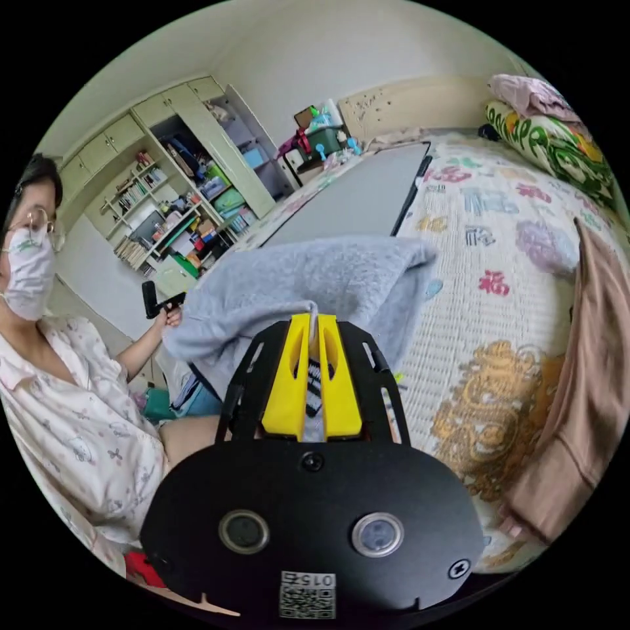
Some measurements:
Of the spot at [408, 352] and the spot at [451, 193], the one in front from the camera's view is the spot at [408, 352].
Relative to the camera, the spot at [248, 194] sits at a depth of 2772mm.
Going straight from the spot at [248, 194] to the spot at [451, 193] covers 3427mm.
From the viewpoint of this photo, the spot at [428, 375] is 229mm away.
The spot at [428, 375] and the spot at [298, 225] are 711mm apart.
